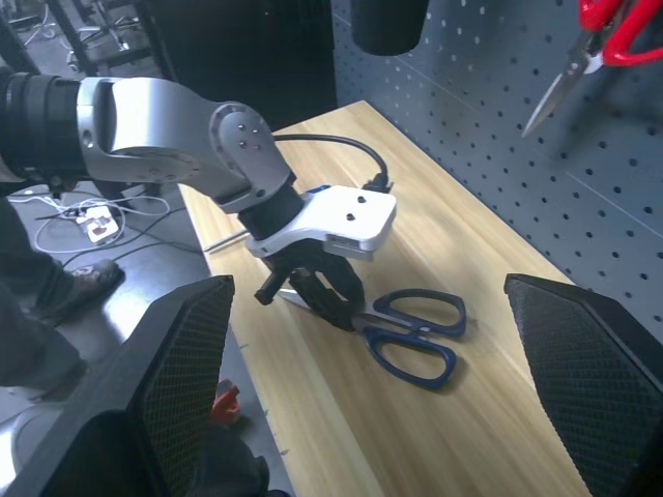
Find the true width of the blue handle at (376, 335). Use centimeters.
approx. 3.8 cm
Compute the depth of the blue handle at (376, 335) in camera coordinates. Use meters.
approx. 0.346 m
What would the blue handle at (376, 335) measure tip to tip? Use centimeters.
approx. 7.5 cm
